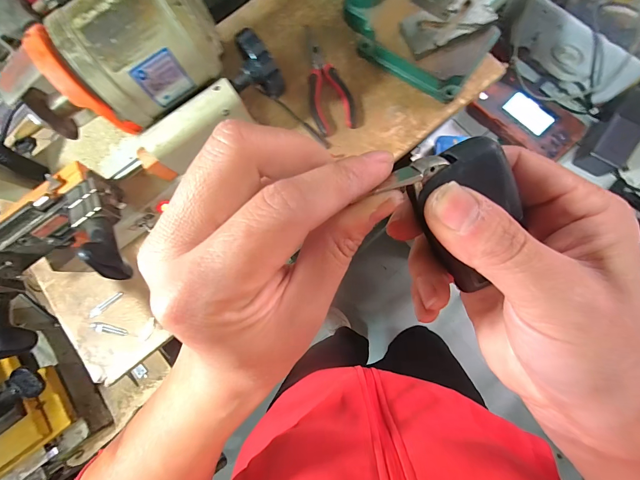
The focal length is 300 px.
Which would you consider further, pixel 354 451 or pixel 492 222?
pixel 354 451

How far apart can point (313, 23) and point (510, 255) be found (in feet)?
1.498

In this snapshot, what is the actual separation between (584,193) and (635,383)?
0.062 meters

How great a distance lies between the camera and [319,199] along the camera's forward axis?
0.084 meters

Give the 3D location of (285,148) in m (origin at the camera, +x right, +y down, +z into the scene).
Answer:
(-0.010, -0.027, 0.089)

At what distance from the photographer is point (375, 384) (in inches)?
12.20

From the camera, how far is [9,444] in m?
0.426

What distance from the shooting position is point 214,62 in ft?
0.970

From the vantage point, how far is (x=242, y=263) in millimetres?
78

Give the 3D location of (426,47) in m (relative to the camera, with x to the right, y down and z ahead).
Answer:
(0.126, -0.229, 0.357)

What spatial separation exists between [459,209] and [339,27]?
0.429 m

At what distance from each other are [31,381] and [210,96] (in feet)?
1.521

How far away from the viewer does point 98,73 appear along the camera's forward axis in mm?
255

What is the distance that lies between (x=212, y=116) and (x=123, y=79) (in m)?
0.077

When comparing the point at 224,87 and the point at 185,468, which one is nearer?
the point at 185,468

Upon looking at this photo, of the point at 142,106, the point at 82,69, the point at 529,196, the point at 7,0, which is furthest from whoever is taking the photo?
the point at 7,0

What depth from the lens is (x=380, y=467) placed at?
0.201 m

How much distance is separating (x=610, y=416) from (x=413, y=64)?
15.27 inches

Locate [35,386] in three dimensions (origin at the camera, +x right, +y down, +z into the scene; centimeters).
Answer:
(-39.9, 20.5, 42.2)

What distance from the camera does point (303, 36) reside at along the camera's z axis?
420 millimetres

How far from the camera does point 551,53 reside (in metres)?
0.487

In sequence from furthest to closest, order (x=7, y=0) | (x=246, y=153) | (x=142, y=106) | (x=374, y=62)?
1. (x=7, y=0)
2. (x=374, y=62)
3. (x=142, y=106)
4. (x=246, y=153)

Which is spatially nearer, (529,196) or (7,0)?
(529,196)
